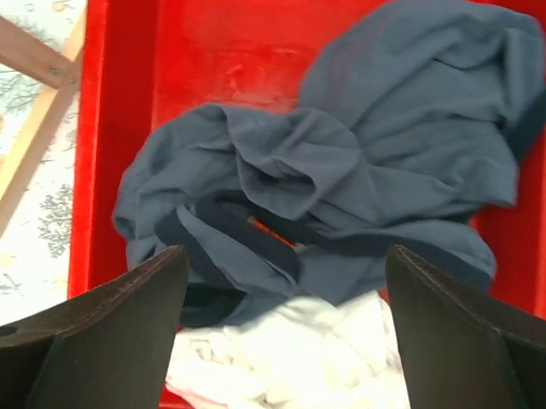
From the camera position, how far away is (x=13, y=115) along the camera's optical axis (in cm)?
33.2

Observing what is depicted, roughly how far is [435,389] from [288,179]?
15.0 centimetres

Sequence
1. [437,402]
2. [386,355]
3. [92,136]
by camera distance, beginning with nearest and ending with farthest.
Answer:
[437,402] → [92,136] → [386,355]

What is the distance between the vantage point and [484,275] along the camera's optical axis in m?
0.25

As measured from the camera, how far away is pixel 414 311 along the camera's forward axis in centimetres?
11.5

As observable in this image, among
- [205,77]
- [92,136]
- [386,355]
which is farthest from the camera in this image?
[205,77]

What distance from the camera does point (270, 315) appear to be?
284 mm

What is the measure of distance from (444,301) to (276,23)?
0.932 ft

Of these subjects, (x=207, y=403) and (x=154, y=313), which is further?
(x=207, y=403)

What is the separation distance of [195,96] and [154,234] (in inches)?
4.86

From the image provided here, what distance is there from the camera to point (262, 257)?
10.34 inches

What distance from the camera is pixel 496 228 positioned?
11.47 inches

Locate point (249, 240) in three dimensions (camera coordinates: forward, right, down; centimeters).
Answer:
(25.7, -1.4, 2.2)

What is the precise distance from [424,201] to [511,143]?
6.5 cm

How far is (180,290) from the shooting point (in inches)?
5.55

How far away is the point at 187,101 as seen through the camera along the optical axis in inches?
12.80

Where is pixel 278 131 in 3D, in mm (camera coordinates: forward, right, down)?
(234, 3, -41)

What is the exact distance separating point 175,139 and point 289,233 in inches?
3.67

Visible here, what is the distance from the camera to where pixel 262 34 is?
32.4cm

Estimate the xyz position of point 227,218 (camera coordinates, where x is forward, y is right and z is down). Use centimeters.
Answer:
(24.6, -2.6, 0.8)

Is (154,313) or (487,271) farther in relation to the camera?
(487,271)

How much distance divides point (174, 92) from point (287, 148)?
0.454 feet

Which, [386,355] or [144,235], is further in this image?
[386,355]
